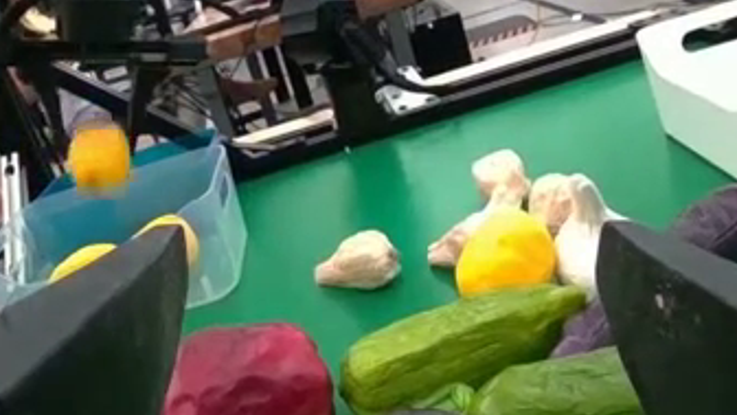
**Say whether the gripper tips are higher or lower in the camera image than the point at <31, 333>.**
higher

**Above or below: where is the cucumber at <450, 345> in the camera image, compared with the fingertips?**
below

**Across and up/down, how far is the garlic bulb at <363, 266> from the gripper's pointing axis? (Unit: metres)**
0.012 metres right; 0.203 metres down

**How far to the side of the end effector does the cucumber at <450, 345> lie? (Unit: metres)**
0.046 metres right

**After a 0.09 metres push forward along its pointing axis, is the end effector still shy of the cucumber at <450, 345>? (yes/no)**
yes

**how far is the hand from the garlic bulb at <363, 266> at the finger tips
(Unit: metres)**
around 0.396 metres

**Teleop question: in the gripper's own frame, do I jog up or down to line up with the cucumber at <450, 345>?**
down

